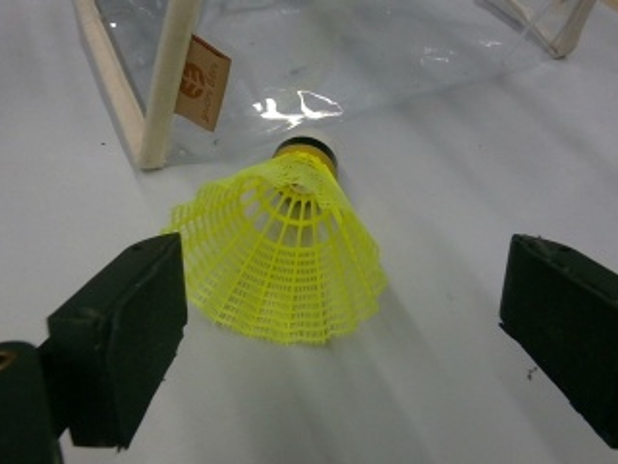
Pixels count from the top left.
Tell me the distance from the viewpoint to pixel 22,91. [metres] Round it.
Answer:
0.20
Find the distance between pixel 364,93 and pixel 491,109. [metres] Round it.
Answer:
0.07
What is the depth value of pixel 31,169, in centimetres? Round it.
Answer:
17
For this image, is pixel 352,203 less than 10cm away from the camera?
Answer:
No.
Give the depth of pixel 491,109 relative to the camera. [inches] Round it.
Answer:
8
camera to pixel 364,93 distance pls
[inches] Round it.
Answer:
8
